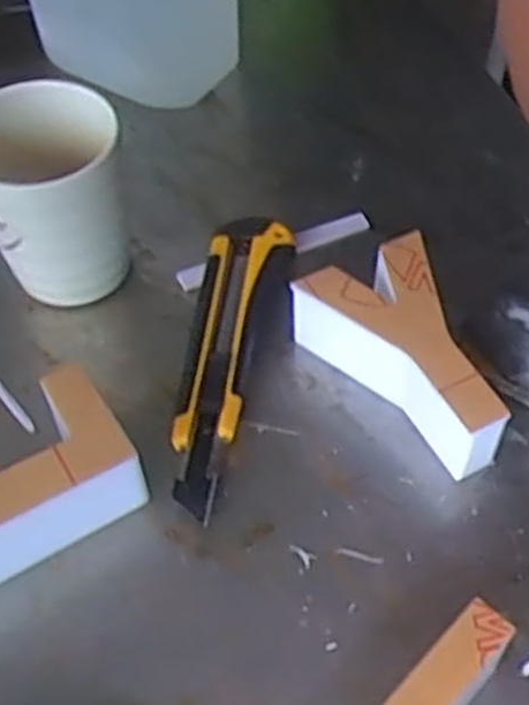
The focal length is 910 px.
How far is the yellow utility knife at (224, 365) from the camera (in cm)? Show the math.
Edge pixels: (267, 217), (187, 511)
True span across the line of sight ≈ 14.6 cm
Apparent span = sqrt((267 - 187)^2 + (511 - 217)^2) = 305 px
Distance = focal length * true span / apparent span = 910 * 14.6 / 305 = 43.6 cm
